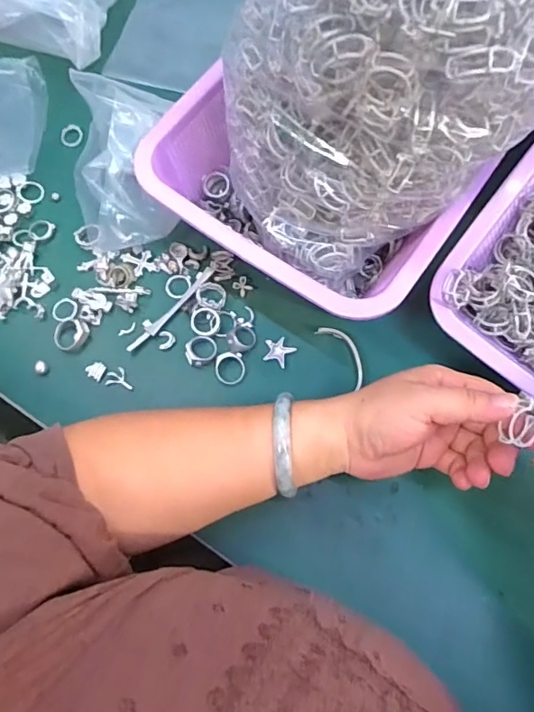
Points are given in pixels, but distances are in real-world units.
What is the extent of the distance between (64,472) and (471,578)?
0.284 meters

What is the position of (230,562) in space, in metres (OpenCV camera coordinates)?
(-0.026, 0.145, 0.351)

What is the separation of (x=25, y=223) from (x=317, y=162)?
0.270m

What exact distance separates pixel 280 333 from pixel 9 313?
222mm

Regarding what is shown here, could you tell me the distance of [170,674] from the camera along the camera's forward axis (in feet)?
0.678

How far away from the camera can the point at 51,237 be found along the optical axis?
1.424 ft

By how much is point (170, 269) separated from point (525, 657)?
1.268 feet

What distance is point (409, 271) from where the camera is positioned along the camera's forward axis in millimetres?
340

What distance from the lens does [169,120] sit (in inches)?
14.80

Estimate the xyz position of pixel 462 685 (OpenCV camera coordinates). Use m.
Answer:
(0.130, 0.220, 0.335)

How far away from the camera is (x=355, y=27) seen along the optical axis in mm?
231

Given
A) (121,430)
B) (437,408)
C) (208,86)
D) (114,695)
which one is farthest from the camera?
(208,86)

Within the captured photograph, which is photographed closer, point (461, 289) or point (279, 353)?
point (461, 289)

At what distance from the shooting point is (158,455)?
312mm

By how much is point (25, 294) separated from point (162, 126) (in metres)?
0.176

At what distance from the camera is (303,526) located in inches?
14.32

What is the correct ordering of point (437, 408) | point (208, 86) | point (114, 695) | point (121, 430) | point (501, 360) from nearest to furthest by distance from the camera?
point (114, 695)
point (437, 408)
point (121, 430)
point (501, 360)
point (208, 86)

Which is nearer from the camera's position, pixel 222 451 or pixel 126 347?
pixel 222 451

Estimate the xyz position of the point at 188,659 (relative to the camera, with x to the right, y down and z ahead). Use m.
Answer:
(-0.034, 0.130, 0.216)

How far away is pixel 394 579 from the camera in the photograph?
1.169 ft

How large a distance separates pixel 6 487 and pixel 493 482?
321 millimetres

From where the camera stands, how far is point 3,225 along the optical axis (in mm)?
434

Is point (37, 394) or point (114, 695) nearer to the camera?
point (114, 695)
